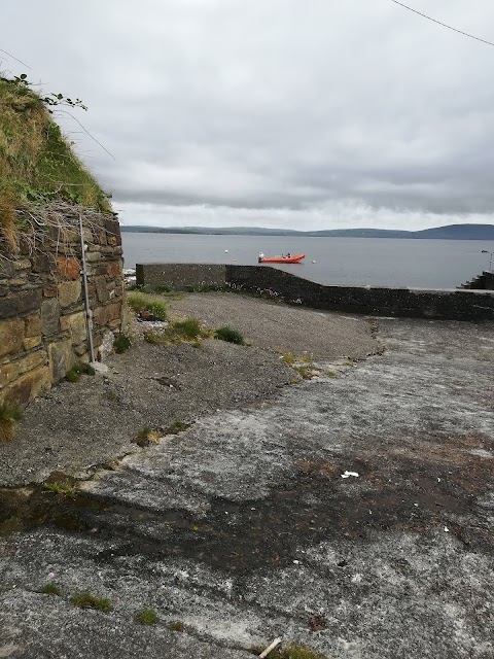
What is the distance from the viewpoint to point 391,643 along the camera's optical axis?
279 centimetres

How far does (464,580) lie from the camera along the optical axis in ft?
11.0

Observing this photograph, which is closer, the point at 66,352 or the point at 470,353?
the point at 66,352

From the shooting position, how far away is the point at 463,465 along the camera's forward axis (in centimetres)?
513

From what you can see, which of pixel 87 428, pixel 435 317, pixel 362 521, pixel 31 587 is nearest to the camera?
pixel 31 587

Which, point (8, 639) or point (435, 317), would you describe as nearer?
point (8, 639)

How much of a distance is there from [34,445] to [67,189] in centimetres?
360

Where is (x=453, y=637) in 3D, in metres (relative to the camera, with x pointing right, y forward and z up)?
(1.17, 2.84, -1.75)

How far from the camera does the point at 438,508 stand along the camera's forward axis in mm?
4281

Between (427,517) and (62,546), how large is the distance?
2855 millimetres

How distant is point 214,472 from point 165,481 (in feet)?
1.61

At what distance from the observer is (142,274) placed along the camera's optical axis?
15672mm

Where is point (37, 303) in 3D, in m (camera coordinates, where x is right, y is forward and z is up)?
(-2.38, 5.67, 0.30)

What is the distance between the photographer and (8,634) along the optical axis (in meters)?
2.61

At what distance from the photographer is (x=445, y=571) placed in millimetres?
3434

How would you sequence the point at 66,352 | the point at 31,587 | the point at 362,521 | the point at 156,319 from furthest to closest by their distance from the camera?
the point at 156,319
the point at 66,352
the point at 362,521
the point at 31,587

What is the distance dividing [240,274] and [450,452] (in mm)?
12431

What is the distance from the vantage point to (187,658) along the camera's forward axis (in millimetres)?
2572

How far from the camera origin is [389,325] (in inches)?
565

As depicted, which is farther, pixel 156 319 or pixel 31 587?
pixel 156 319

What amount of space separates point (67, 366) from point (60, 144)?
11.2 feet

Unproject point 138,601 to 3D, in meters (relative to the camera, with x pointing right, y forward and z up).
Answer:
(-0.65, 2.99, -1.63)

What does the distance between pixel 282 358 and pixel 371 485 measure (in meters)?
4.78
